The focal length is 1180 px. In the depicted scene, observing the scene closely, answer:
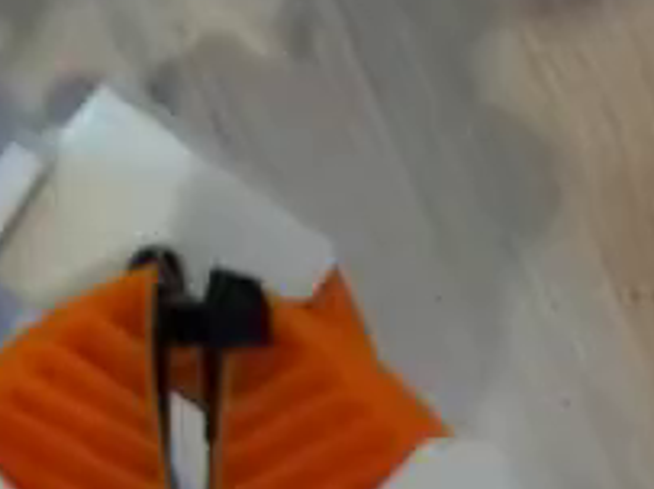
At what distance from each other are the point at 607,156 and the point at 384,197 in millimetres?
68

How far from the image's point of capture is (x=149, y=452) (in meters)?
0.160

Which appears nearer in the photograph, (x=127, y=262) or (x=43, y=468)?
(x=43, y=468)

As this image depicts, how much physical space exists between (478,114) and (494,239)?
0.132 feet

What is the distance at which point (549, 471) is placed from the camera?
403 millimetres

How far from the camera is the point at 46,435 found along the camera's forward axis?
16.0cm

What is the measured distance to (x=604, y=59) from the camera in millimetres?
371

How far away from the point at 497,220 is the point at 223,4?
0.109 meters

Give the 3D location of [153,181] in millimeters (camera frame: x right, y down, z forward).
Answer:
(-30, -11, 198)

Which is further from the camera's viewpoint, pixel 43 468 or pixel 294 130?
pixel 294 130

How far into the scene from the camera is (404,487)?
159 millimetres

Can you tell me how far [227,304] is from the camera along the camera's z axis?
0.184m

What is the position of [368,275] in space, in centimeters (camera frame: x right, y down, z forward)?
(1.3, 1.0, 38.6)

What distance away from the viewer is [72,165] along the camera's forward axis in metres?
0.196

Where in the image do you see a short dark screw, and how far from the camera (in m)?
(217,320), 0.182 m

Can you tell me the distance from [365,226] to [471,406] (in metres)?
0.071

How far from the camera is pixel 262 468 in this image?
162 millimetres

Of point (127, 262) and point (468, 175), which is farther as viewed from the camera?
point (468, 175)
